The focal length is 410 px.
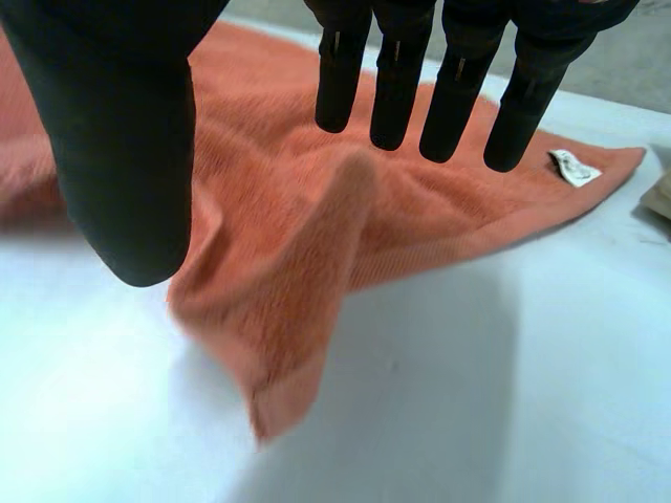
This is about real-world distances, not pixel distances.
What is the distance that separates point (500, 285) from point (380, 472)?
0.11 m

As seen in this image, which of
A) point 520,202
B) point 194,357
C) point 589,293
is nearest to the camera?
point 194,357

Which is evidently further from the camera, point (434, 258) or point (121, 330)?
point (434, 258)

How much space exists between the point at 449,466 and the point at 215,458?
72mm

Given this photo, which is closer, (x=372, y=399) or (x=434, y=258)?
(x=372, y=399)

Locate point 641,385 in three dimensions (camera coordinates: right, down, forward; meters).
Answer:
(0.119, 0.053, 0.157)

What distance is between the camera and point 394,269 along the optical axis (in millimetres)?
193

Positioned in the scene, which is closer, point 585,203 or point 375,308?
point 375,308

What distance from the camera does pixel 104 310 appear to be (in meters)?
0.17

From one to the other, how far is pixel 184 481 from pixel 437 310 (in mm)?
113

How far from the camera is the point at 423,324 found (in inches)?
6.68

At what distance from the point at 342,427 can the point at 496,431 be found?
0.05 metres

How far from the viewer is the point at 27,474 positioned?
0.405ft

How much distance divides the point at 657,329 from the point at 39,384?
252 mm

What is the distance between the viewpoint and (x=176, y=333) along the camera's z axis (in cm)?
16.1

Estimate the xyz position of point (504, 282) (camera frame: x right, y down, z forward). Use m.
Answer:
(0.083, 0.016, 0.197)

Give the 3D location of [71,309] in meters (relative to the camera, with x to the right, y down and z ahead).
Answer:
(-0.106, 0.025, 0.167)

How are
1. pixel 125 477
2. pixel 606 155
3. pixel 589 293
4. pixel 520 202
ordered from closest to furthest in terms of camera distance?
pixel 125 477
pixel 589 293
pixel 520 202
pixel 606 155

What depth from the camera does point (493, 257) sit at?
0.693 feet

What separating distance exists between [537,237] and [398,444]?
15.6 cm

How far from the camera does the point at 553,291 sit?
0.645 feet

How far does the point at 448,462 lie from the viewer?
4.94 inches

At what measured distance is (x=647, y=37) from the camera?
49.2 cm
